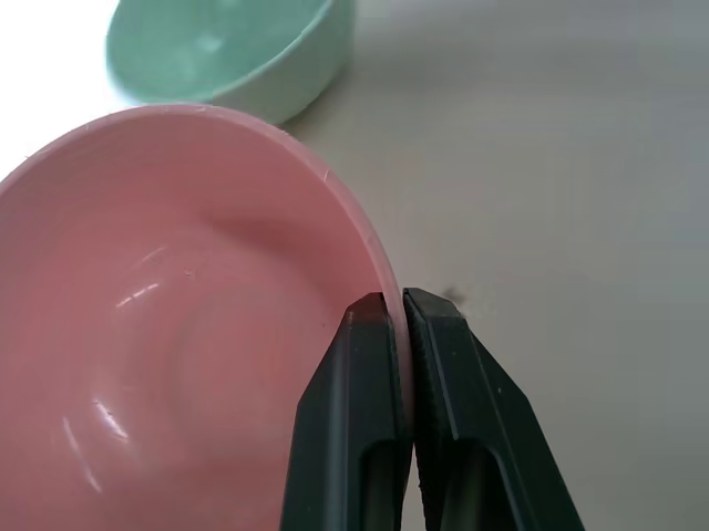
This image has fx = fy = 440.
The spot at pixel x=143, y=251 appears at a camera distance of 13.8 centimetres.
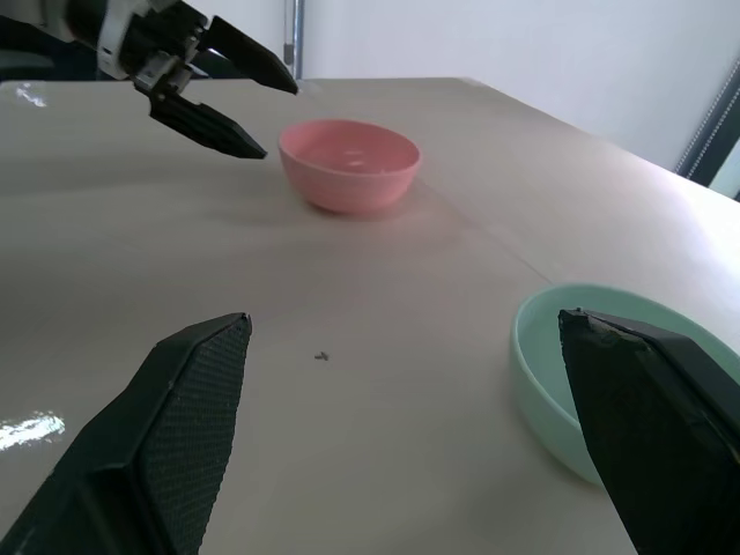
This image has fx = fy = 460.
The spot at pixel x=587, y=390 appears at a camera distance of 8.7 centimetres.
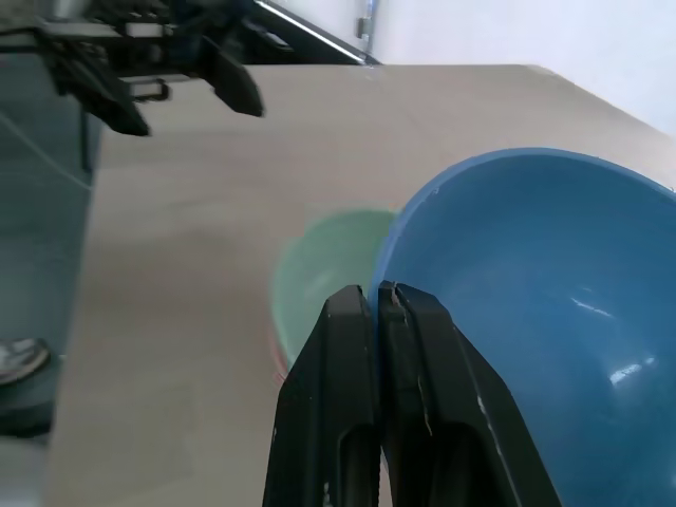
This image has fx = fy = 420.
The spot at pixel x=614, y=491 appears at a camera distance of 12.7 centimetres.
